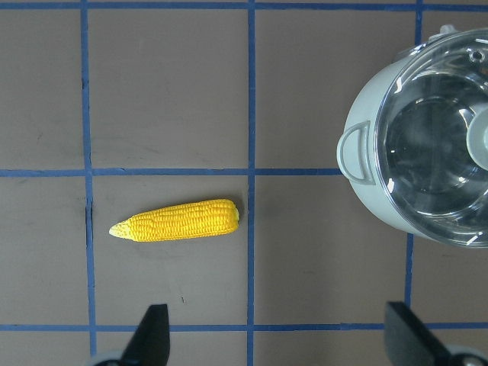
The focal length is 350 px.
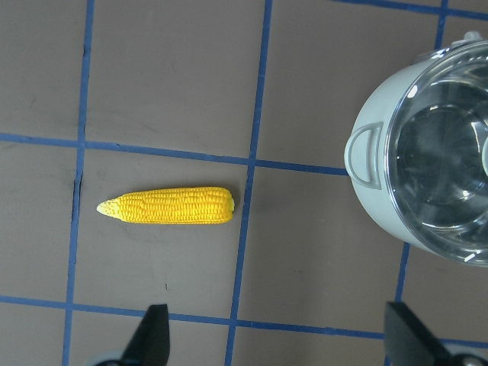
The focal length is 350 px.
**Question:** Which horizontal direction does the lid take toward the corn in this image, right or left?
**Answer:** Left.

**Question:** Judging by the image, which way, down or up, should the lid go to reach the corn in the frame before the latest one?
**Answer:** Down.

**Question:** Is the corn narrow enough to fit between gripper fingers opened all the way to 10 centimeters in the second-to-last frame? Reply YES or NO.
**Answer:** YES.

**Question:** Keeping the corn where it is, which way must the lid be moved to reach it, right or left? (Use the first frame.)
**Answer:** Left.

